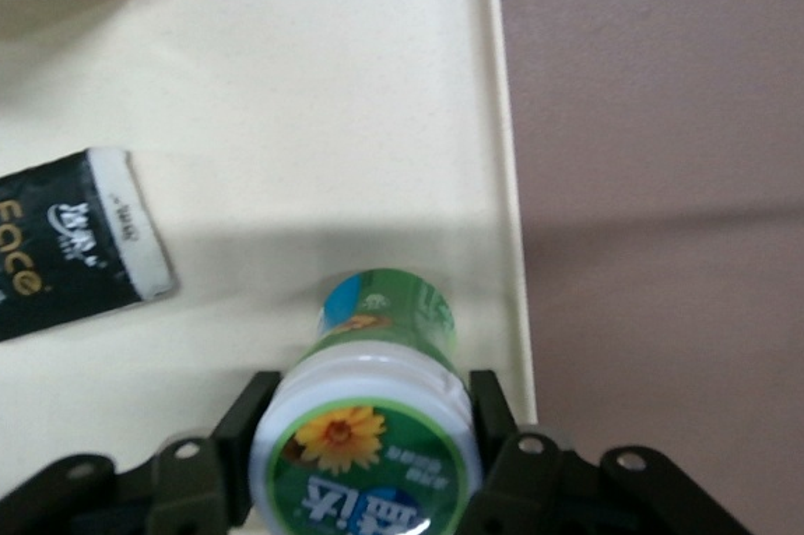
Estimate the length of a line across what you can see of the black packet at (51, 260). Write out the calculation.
Real size: about 5.2 cm
Edge pixels: (26, 170), (69, 322)
Apparent size = sqrt((69 - 26)^2 + (322 - 170)^2) = 158 px
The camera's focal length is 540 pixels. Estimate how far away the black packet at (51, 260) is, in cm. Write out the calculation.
Depth = focal length * real size / apparent size = 540 * 5.2 / 158 = 17.8 cm
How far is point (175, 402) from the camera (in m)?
0.213
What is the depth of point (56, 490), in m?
0.093
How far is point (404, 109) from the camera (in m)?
0.193
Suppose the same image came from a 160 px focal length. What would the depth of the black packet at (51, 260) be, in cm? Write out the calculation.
Depth = focal length * real size / apparent size = 160 * 5.2 / 158 = 5.3 cm
